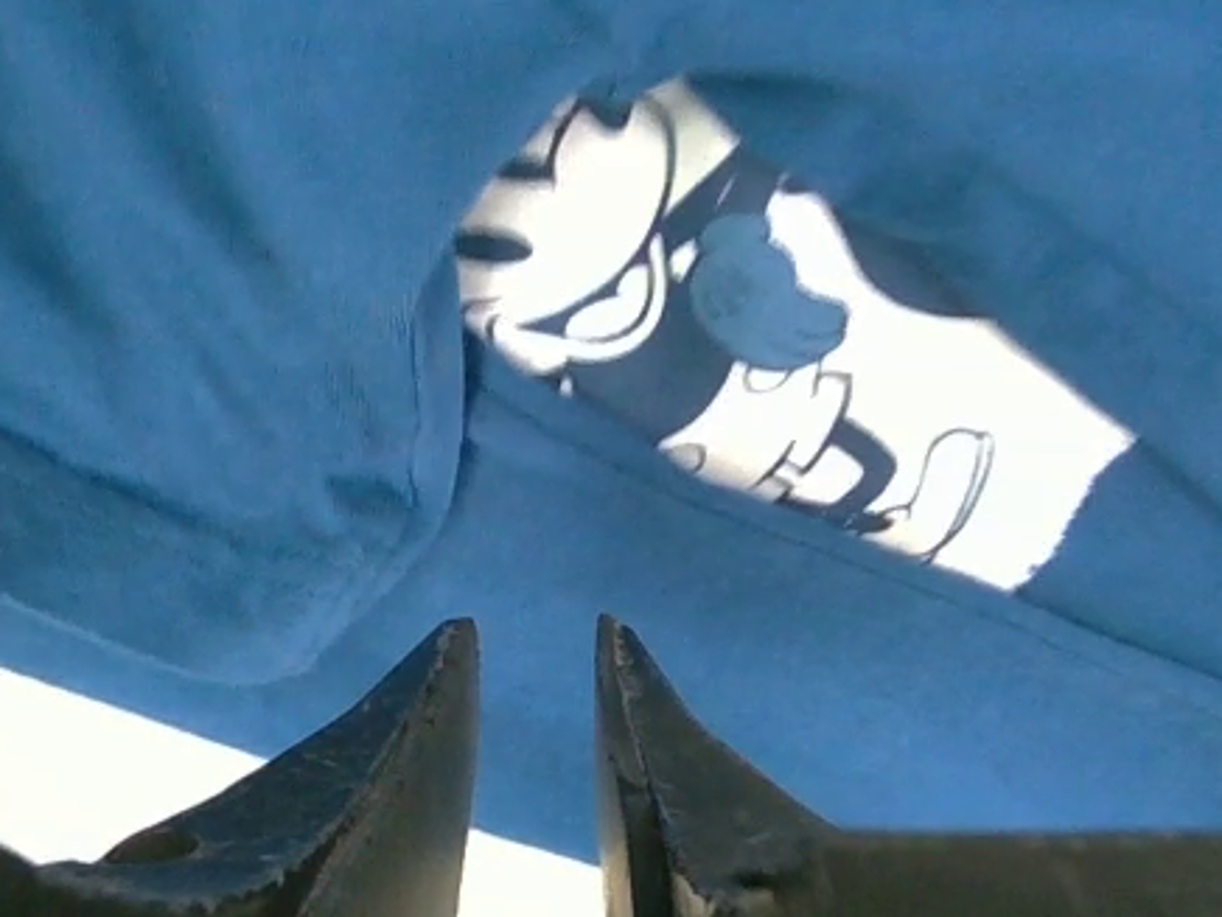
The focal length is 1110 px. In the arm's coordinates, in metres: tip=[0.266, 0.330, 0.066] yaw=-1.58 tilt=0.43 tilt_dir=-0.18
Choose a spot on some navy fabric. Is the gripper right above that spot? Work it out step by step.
Navy fabric: at (74, 161)
Where the gripper would land: (523, 499)
Error right in the picture ≈ -0.062 m
Error up in the picture ≈ 0.059 m
Picture right, in the arm's axes = (cos(yaw), sin(yaw)) = (cos(-1.58), sin(-1.58)) = (-0.009, -1.000)
Picture up, in the arm's axes = (-sin(yaw), cos(yaw)) = (1.000, -0.009)
Move = error right × picture right + error up × picture up = -0.062 × (-0.009, -1.000) + 0.059 × (1.000, -0.009) = (0.060, 0.061) m
Goal = tip + move = (0.266, 0.330) + (0.060, 0.061) = (0.326, 0.391) m
Length of the move = √(0.060² + 0.061²) = 0.086 m
Lined up (within 0.02 m)? 0.086 ≥ 0.02, so no
